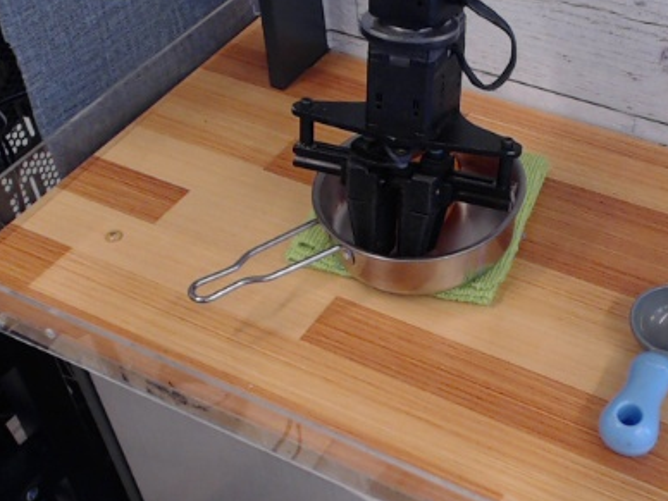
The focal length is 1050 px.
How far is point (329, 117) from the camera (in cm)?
44.5
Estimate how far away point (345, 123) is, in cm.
44.3
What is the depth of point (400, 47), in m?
0.405
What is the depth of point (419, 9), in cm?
40.4
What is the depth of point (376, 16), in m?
0.411
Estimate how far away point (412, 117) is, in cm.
42.9
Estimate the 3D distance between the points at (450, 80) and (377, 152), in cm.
4.7
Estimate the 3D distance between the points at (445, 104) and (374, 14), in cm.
5.1
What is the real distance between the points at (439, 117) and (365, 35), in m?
0.049
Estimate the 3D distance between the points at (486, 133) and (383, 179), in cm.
5.1
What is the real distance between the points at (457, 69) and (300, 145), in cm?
7.7
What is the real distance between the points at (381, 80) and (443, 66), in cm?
2.6
